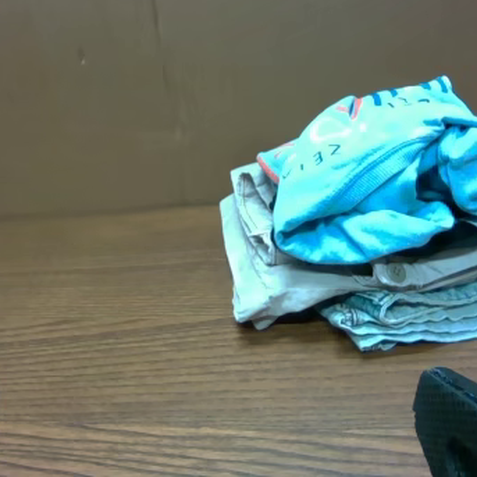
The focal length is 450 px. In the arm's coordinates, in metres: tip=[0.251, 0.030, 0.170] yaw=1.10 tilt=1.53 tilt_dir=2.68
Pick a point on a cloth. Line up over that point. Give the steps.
Cloth: pixel (452, 314)
Spot straight below the gripper: below the picture
Error right in the picture ≈ 0.170 m
Error up in the picture ≈ 0.209 m
Picture right, in the arm's axes = (cos(yaw), sin(yaw)) = (cos(1.10), sin(1.10)) = (0.454, 0.891)
Picture up, in the arm's axes = (-sin(yaw), cos(yaw)) = (-0.891, 0.454)
Move = error right * picture right + error up * picture up = 0.170 * (0.454, 0.891) + 0.209 * (-0.891, 0.454) = (-0.109, 0.246) m
New position = tip + move = (0.251, 0.030) + (-0.109, 0.246) = (0.142, 0.276) m
Distance to move = sqrt((-0.109)^2 + 0.246^2) = 0.269 m
Already lined up (within 0.02 m)? 0.269 >= 0.02, so no
